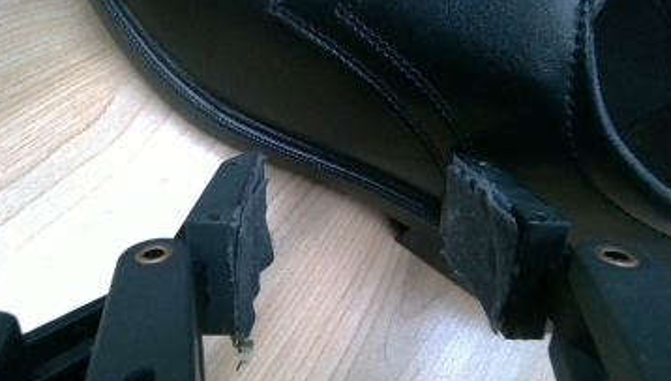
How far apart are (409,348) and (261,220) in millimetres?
79

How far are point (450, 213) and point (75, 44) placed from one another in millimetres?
143

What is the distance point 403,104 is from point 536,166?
31 millimetres

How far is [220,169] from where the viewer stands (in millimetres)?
92

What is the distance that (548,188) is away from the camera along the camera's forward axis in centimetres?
9.2

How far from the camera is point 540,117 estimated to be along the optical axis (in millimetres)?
80

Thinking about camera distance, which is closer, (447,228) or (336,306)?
(447,228)

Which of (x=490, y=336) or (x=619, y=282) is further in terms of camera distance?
(x=490, y=336)

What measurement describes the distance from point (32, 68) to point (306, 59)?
0.101 metres

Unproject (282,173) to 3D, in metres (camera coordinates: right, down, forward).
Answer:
(-0.020, -0.006, 0.150)

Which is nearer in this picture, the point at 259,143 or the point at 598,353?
the point at 598,353

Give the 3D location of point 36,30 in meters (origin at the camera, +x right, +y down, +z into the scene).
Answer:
(-0.109, -0.058, 0.139)

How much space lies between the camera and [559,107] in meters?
0.078

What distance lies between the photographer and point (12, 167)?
0.400 ft

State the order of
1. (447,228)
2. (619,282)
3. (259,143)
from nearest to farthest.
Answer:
(619,282), (447,228), (259,143)

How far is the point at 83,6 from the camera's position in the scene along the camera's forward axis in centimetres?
14.8

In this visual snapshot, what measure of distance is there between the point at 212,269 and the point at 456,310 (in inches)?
4.26

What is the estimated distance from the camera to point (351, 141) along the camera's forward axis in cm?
12.7

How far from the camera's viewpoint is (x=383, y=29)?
0.320 feet

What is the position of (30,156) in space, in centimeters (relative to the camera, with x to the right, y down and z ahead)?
(-9.8, -1.1, 12.5)

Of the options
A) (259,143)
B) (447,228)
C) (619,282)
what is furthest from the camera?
(259,143)

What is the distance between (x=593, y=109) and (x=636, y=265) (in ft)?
0.093

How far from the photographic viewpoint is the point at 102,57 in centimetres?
14.3
